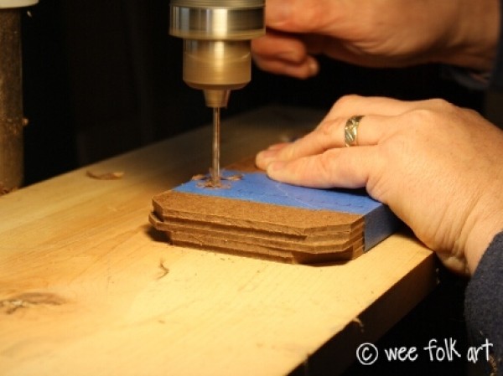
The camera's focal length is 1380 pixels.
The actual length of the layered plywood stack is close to 13 centimeters.
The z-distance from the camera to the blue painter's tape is 80 centimeters.
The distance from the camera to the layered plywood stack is 76 centimeters.
